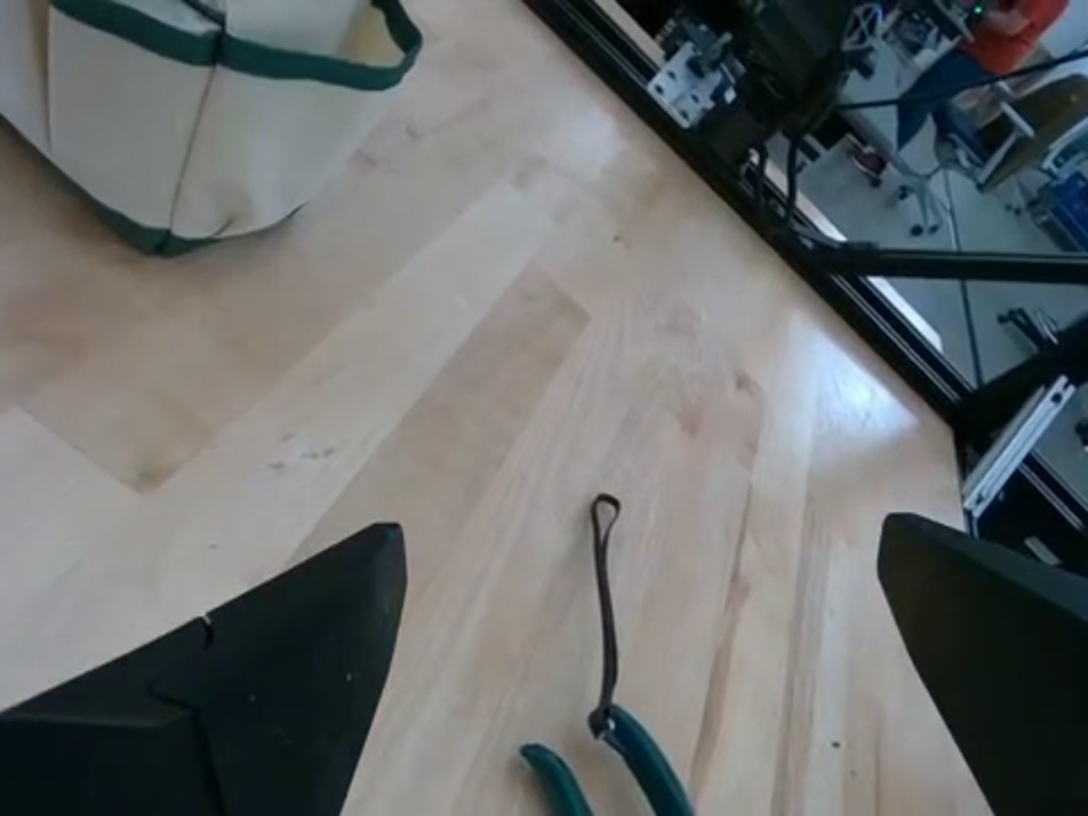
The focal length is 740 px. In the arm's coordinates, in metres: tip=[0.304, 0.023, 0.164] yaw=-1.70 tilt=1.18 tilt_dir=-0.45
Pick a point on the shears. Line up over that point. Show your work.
Shears: at (647, 765)
Spot straight below the gripper: (247, 789)
Gap right in the picture: about 0.133 m
Gap up in the picture: about 0.024 m
Picture right, in the arm's axes = (cos(yaw), sin(yaw)) = (cos(-1.70), sin(-1.70)) = (-0.129, -0.992)
Picture up, in the arm's axes = (-sin(yaw), cos(yaw)) = (0.992, -0.129)
Move = gap right * picture right + gap up * picture up = 0.133 * (-0.129, -0.992) + 0.024 * (0.992, -0.129) = (0.007, -0.135) m
Goal = tip + move = (0.304, 0.023) + (0.007, -0.135) = (0.311, -0.112) m
Distance to move = sqrt(0.007^2 + (-0.135)^2) = 0.135 m
Already lined up (within 0.02 m)? 0.135 >= 0.02, so no
